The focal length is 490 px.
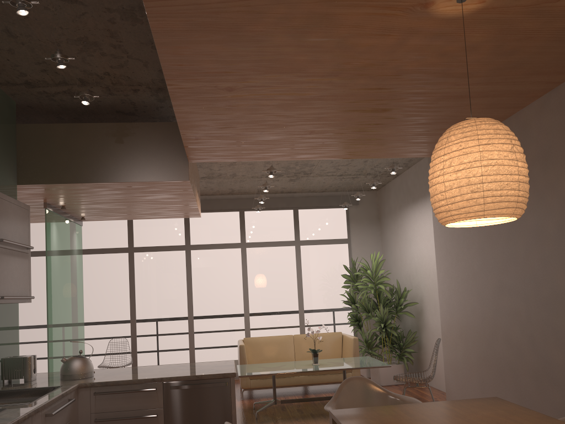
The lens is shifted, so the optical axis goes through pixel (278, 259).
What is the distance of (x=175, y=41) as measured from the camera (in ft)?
8.07

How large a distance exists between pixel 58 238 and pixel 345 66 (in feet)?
13.6

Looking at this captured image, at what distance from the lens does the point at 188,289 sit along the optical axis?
29.2ft

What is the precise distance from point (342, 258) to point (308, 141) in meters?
5.25

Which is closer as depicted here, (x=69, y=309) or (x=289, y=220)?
(x=69, y=309)

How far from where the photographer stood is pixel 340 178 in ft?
26.9

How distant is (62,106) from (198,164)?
2.46m

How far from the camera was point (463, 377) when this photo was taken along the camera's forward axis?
4.80 meters

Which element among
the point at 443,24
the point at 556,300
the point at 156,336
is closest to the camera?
the point at 443,24

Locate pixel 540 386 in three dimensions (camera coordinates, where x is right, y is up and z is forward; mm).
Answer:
(1940, -943, 3607)

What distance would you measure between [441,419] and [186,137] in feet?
9.15

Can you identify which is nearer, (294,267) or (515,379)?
(515,379)

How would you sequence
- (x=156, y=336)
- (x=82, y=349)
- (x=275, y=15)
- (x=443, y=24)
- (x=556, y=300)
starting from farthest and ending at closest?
(x=156, y=336)
(x=82, y=349)
(x=556, y=300)
(x=443, y=24)
(x=275, y=15)

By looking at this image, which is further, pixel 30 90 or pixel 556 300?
pixel 30 90

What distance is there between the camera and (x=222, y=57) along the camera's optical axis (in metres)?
2.65

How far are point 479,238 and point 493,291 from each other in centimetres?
51

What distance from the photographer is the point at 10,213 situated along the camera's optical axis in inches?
135

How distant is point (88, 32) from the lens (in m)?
3.42

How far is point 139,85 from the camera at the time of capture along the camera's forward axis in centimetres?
430

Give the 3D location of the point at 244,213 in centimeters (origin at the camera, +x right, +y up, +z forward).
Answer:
(-65, 85, 911)

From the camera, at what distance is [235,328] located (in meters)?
8.94

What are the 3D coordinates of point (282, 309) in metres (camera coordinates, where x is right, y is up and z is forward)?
(0.06, -0.94, 9.05)

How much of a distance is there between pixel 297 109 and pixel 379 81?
2.07ft
